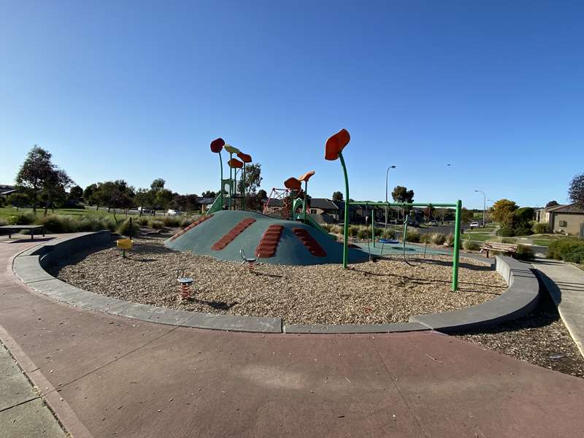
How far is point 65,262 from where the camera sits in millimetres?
10367

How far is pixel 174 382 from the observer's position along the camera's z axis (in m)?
3.42

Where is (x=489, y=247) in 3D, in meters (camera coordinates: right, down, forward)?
(10.71, 1.52, 16.73)

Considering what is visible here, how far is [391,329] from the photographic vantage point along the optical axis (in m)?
4.98

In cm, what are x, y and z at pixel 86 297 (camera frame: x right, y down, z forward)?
(-412, 157, 618)

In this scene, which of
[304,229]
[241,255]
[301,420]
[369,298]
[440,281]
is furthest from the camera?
[304,229]

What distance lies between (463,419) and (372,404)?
2.79 ft

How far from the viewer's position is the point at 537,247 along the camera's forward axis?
20000mm

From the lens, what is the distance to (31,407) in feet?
9.74

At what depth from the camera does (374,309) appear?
6.18 m

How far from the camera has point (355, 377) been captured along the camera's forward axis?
3621 mm

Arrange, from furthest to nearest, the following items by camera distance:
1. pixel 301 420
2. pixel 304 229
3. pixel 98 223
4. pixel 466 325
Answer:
1. pixel 98 223
2. pixel 304 229
3. pixel 466 325
4. pixel 301 420

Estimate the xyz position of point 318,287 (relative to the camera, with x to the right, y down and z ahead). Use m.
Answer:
(0.68, 1.75, 7.84)

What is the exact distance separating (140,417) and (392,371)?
9.10 feet

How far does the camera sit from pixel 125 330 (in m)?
4.73

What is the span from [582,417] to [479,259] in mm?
12509

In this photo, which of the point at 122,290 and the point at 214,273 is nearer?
the point at 122,290

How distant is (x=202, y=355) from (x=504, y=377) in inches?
148

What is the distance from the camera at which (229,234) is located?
13.5 m

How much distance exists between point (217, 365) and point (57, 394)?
5.29 feet

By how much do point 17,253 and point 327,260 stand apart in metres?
11.1

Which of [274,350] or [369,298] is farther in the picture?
[369,298]

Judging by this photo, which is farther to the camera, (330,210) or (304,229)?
(330,210)
